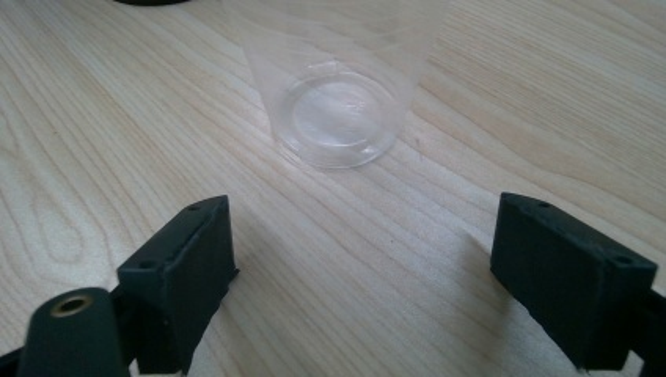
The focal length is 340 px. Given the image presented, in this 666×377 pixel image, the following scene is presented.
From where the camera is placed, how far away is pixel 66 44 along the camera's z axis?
15.2 cm

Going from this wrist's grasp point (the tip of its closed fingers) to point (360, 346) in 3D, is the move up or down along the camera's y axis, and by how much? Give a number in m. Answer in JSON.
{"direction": "down", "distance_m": 0.036}

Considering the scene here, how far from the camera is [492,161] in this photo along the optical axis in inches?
4.69

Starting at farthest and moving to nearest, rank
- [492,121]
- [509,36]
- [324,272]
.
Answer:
[509,36] → [492,121] → [324,272]

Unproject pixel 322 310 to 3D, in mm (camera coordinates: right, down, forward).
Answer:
(-3, 34, 95)

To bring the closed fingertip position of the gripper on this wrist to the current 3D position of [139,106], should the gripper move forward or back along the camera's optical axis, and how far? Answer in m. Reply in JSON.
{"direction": "forward", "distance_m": 0.021}

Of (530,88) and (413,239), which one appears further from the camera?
(530,88)

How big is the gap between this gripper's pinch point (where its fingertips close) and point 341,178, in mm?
12

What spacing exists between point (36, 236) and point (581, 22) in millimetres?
233

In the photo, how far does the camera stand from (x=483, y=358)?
0.089m

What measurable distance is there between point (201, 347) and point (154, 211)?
47 millimetres

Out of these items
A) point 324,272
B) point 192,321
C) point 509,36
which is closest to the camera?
point 192,321

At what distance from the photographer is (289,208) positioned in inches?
4.37

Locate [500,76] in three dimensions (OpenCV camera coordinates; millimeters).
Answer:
(69, -46, 140)

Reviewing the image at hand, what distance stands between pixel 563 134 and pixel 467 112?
3.5cm

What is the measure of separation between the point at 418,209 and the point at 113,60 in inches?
5.59

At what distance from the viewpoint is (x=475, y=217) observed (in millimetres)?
109

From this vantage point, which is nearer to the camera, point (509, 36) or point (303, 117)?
point (303, 117)

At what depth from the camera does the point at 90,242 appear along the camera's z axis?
0.347 ft

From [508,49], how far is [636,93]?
51mm

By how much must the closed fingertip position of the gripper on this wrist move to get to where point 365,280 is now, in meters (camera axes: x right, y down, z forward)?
(0.001, 0.020, -0.013)

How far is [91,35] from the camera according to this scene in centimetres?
15.5

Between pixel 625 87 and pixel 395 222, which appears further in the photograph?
pixel 625 87

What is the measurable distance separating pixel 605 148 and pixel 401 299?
94mm

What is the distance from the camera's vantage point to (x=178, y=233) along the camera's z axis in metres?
0.068

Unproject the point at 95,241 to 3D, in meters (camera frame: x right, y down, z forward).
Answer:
(-0.074, 0.017, 0.106)

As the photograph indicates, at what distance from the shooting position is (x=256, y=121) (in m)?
0.129
